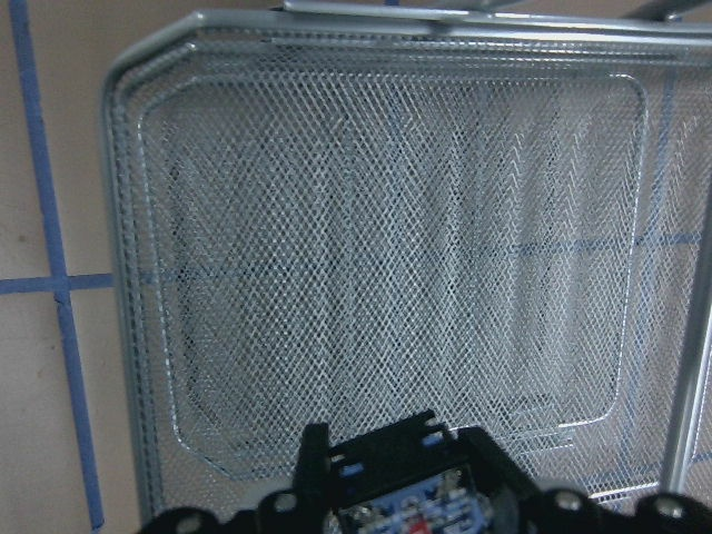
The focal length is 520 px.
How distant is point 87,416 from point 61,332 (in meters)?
0.07

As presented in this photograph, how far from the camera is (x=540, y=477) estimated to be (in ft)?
1.45

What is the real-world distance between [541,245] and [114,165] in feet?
1.00

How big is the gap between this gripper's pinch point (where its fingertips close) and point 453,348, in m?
0.24

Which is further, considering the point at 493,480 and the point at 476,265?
the point at 476,265

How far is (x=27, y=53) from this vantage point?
31.4 cm

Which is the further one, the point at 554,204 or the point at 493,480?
the point at 554,204

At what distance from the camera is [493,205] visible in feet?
1.23

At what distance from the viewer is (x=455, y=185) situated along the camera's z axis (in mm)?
364

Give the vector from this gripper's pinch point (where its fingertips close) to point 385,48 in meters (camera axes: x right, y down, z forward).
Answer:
(-0.002, -0.139, 0.031)

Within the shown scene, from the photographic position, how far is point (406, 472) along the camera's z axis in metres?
0.14

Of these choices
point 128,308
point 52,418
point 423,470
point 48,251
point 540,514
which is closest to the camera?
point 540,514

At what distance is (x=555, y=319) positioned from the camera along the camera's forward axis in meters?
0.41

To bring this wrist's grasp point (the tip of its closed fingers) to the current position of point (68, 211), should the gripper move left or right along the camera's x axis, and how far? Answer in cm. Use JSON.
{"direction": "left", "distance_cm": 20.3}

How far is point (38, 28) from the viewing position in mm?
312

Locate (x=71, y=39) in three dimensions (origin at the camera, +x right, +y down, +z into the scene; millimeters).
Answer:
(-177, -141, 318)

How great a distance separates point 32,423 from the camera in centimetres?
36.9

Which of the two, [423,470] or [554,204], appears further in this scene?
[554,204]

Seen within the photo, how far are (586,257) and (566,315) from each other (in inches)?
1.90

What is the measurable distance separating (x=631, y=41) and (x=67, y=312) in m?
0.37

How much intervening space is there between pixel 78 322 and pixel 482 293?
0.29m

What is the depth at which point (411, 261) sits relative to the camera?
36.9 cm

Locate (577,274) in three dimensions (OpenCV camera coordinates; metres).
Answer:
(0.172, 0.006, 0.406)

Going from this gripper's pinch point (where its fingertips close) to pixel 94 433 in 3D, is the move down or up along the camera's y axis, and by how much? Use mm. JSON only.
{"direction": "down", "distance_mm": 65}

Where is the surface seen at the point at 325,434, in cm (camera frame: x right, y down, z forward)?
(-0.9, 4.8, 14.9)

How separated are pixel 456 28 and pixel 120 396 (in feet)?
1.11

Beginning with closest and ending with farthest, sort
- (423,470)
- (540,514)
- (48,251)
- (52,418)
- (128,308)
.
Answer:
(540,514), (423,470), (128,308), (48,251), (52,418)
